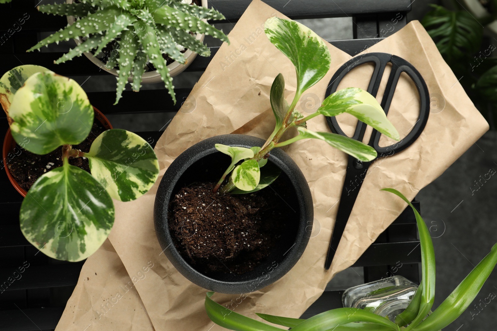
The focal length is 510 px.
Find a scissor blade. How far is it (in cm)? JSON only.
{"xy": [346, 204], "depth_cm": 47.6}
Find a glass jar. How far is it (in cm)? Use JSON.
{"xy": [381, 297], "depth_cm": 48.3}
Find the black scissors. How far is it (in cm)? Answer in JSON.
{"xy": [360, 128], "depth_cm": 47.5}
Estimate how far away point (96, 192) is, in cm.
34.1
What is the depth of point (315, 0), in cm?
47.9
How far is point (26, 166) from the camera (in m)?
0.434
